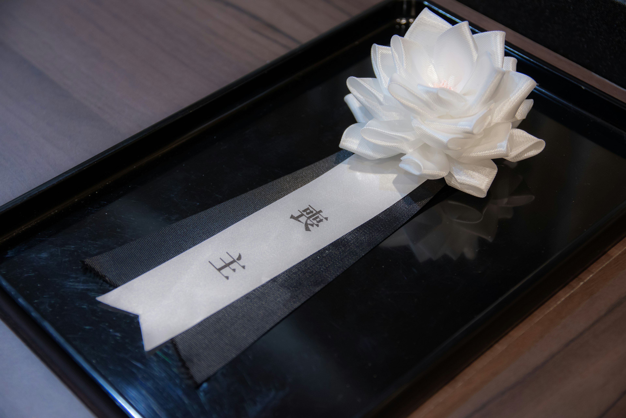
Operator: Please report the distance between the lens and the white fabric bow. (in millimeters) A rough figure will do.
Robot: That's 298mm.
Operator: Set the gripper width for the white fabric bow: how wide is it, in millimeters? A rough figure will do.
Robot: Around 80mm across.
